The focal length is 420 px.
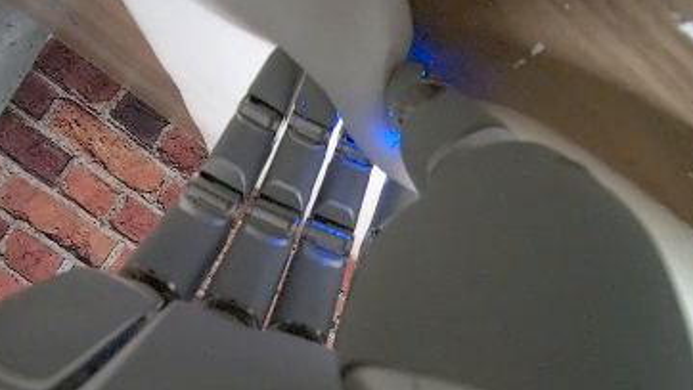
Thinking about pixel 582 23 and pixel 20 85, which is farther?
pixel 20 85

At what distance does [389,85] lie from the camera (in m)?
0.12

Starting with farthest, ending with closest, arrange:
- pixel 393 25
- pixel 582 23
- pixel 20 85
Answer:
pixel 20 85 > pixel 393 25 > pixel 582 23

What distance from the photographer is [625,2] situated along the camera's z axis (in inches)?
3.29

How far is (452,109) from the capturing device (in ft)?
0.32

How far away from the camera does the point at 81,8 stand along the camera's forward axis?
0.38 metres

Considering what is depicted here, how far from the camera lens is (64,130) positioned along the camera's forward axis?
0.69 metres

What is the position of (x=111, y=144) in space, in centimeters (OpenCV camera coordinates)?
(-39.7, -7.7, 71.3)

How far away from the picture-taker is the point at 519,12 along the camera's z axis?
0.328ft

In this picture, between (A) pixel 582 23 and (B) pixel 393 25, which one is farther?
(B) pixel 393 25

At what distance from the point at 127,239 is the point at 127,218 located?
33 millimetres

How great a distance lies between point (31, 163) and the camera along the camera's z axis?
2.227 feet

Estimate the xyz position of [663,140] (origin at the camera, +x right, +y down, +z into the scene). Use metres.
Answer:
(0.075, -0.012, 0.106)

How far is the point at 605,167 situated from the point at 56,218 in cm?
78.7

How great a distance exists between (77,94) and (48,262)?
26.2 centimetres

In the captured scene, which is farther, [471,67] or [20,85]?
[20,85]

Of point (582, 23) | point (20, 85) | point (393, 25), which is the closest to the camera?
point (582, 23)

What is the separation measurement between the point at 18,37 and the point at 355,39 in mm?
807

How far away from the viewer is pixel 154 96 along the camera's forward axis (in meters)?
0.58

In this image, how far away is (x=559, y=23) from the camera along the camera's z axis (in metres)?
0.10

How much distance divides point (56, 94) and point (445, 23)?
0.78 metres

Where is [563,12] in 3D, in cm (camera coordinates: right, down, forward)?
(4.5, -3.4, 9.3)

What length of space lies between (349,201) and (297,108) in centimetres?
3.1
